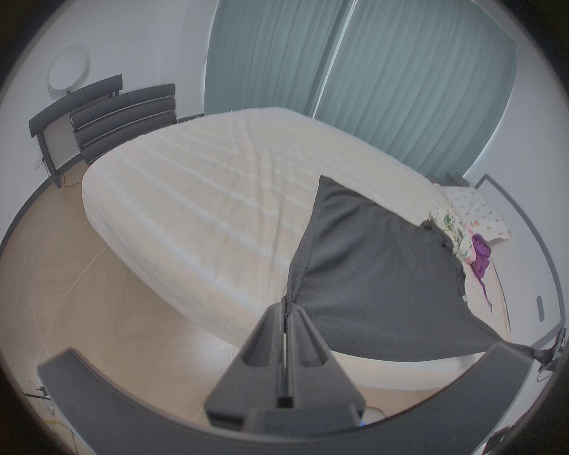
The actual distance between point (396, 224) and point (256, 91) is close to 1.947 m.
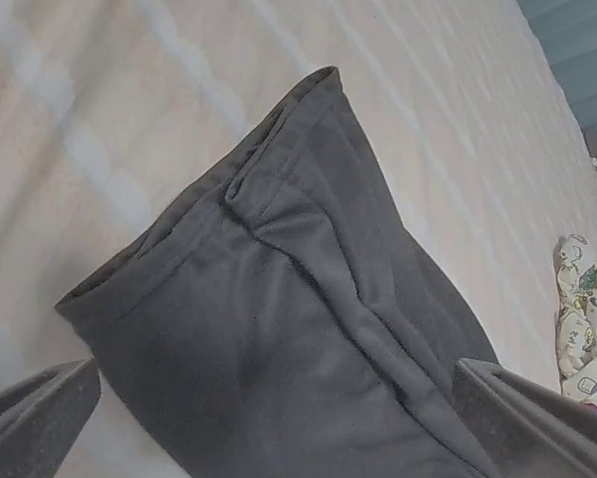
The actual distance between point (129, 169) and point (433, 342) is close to 0.239 m.
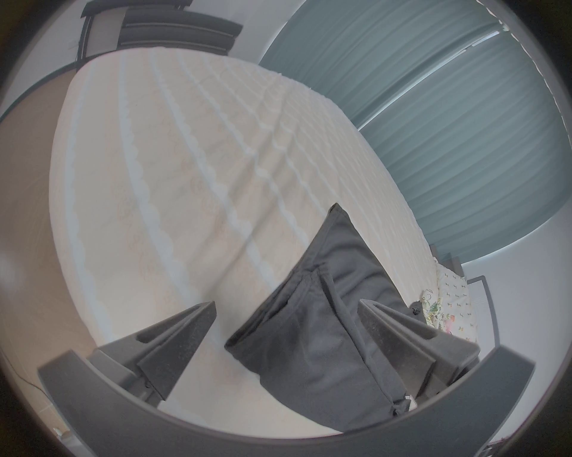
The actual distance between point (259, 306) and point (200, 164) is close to 0.172 m.
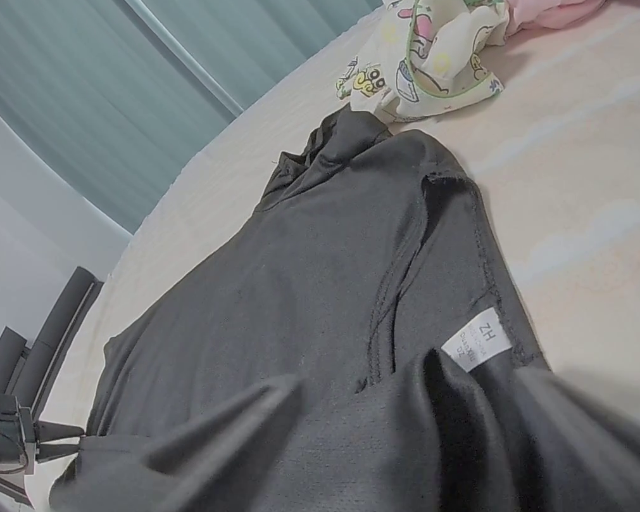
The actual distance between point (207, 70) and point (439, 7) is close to 1.668 m.
